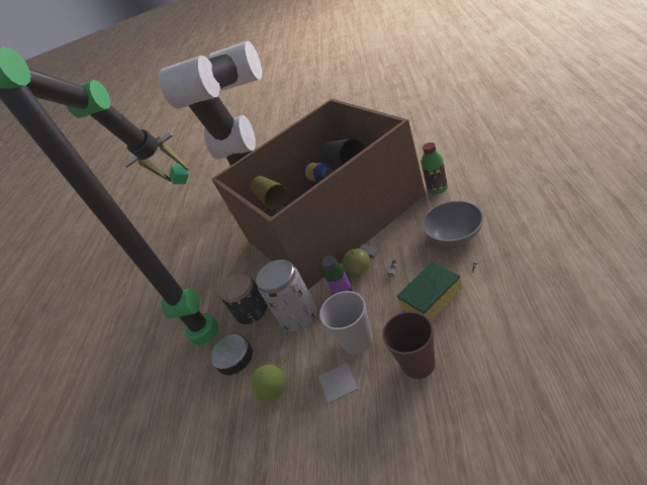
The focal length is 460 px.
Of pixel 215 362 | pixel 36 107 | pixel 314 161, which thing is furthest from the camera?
pixel 314 161

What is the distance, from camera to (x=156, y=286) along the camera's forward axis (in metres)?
0.939

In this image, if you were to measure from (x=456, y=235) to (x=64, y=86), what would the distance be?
0.826 meters

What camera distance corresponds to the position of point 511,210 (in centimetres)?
103.9

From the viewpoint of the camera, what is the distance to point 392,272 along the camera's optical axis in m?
1.002

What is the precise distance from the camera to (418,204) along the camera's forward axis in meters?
1.159

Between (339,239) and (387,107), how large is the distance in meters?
0.719

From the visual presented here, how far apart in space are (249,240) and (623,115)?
3.333ft

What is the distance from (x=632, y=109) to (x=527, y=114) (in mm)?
246

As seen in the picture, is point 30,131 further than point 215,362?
No

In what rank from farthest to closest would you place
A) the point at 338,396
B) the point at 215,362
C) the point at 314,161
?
the point at 314,161 → the point at 215,362 → the point at 338,396

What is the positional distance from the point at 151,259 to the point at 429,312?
21.79 inches

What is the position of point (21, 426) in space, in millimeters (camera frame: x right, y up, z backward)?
(-691, -423, -1048)

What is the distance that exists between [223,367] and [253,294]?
0.542 feet

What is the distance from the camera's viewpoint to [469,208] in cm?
104.3

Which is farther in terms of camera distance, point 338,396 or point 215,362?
point 215,362

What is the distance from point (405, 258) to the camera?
1039 mm

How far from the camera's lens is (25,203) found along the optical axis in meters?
2.027

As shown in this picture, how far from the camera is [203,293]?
118.1 centimetres

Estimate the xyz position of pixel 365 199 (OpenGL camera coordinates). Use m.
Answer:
(0.097, 0.100, -1.059)

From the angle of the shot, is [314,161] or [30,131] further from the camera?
[314,161]

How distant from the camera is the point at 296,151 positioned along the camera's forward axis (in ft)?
4.090

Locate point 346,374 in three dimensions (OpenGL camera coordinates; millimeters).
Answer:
(43, -250, -867)
